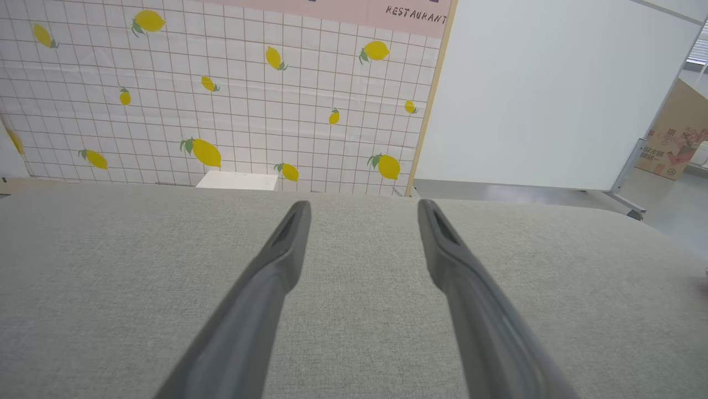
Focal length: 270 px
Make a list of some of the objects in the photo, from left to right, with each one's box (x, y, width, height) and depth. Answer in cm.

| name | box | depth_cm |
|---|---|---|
| lemon print backdrop | [0, 0, 450, 195] | 80.2 |
| white box | [196, 170, 82, 21] | 84.2 |
| white board | [415, 0, 285, 190] | 102.4 |

